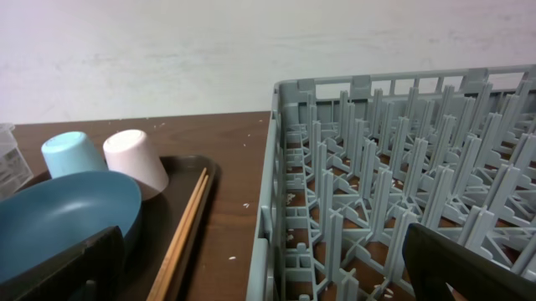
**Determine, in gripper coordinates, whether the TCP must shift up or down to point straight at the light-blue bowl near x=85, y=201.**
down

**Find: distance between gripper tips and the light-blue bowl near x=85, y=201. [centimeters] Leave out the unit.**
36.1

